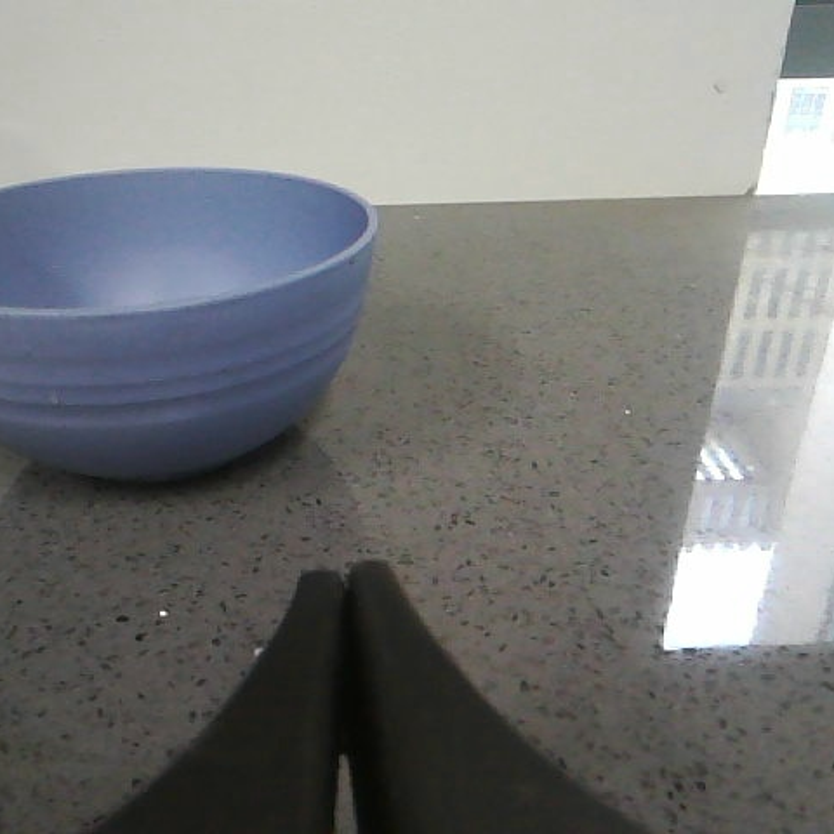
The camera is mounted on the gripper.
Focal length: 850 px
what in-plane offset gets the end effector aligned with the light-blue bowl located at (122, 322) in the wrist cam view
Answer in inches. Round it. Answer in JSON. Count right and down as positive.
Answer: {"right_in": -2, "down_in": -1}
In the direction the gripper is pointing, how far off is the light-blue bowl? Answer in inches. Round it. Answer in JSON.
Answer: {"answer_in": 4}
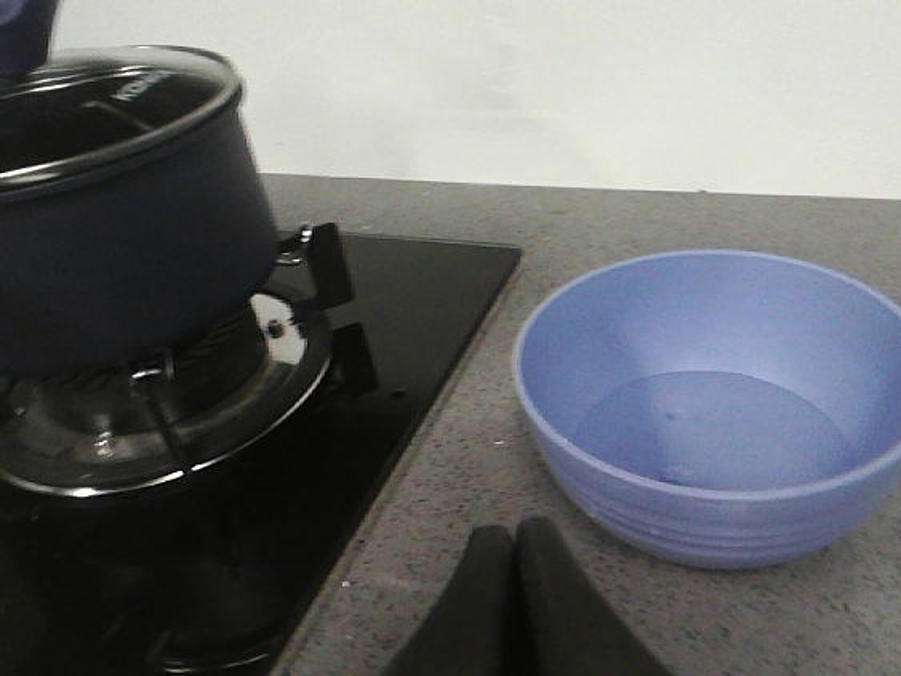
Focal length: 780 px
what in-plane offset gets the end effector aligned with the lid knob in the wrist cam view
Answer in inches. Round it. Answer in JSON. Count right and down as positive.
Answer: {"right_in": -8, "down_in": -3}
In the direction the gripper is pointing, how far off is the light-blue bowl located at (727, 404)? Answer in inches. Round it. Answer in JSON.
Answer: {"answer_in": 9}
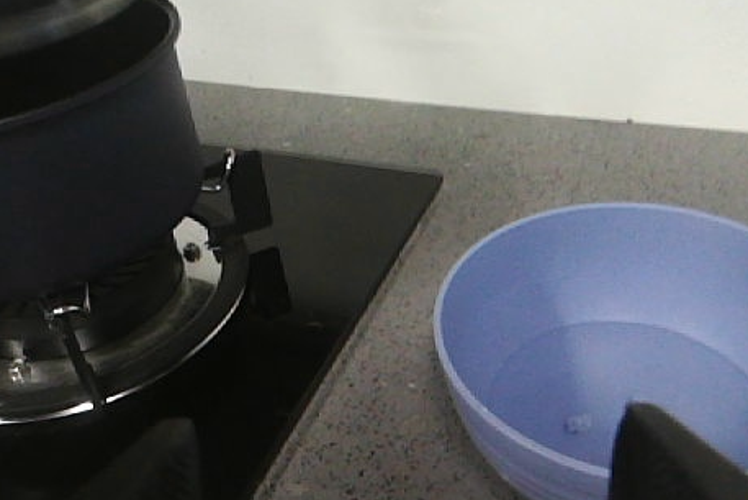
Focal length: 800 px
In the direction the gripper is pointing, how far off is the light-blue bowl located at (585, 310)? Answer in inches. Round it. Answer in JSON.
Answer: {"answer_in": 9}
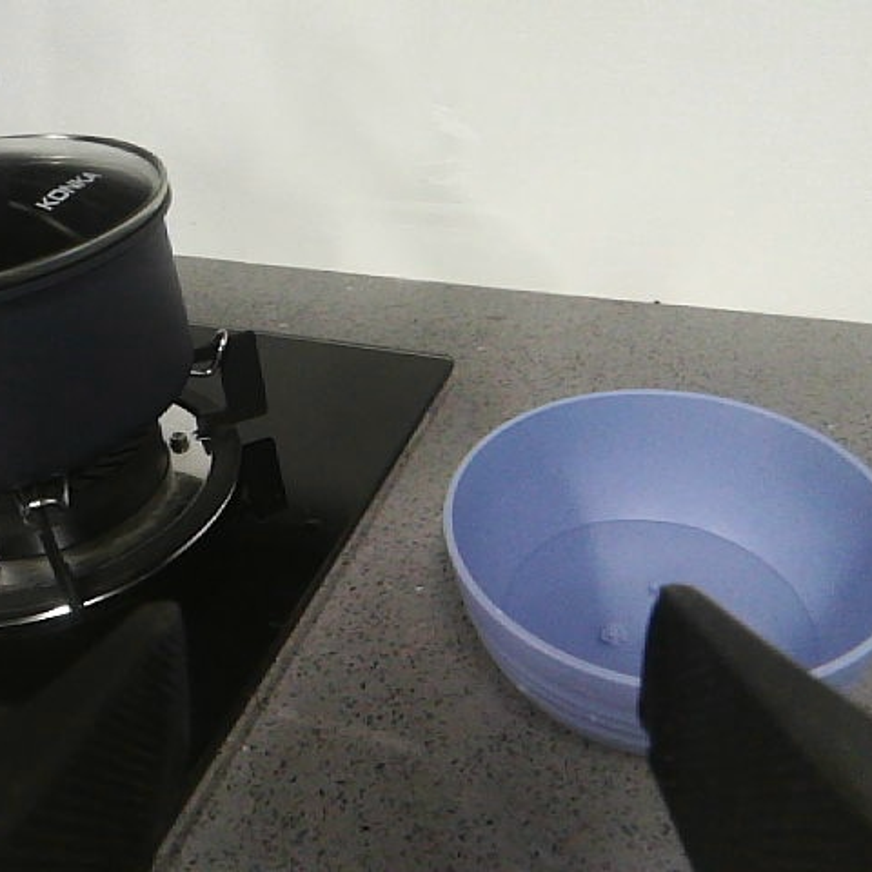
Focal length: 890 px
In the direction the gripper is pointing, how far off is the light-blue bowl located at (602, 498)? Answer in inches. Round it. Answer in JSON.
Answer: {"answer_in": 9}
